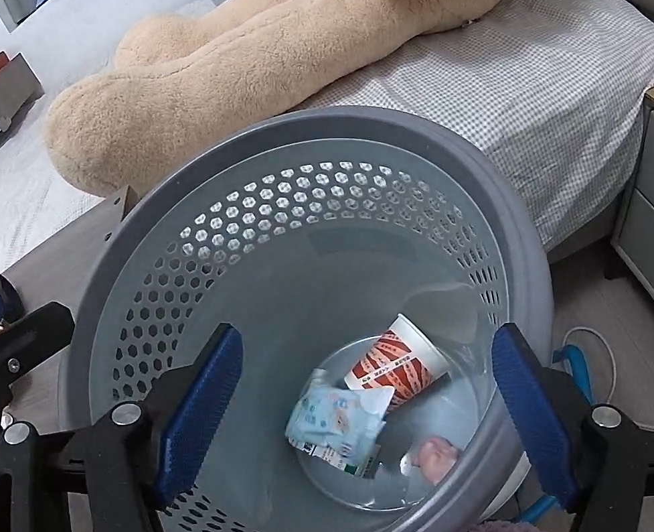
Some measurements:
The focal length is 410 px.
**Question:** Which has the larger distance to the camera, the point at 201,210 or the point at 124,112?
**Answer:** The point at 124,112

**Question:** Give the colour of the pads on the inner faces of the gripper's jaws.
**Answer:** Blue

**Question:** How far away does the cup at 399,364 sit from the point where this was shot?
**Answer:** 13.7 in

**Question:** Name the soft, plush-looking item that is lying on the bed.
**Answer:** A beige stuffed toy

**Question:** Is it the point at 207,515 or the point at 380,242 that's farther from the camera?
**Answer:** The point at 380,242

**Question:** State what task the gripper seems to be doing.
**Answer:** Handling a bin or basket

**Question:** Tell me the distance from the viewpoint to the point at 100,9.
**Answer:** 52.3 in

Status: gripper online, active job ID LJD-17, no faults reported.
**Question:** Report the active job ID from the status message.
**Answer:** The active job ID is LJD-17.

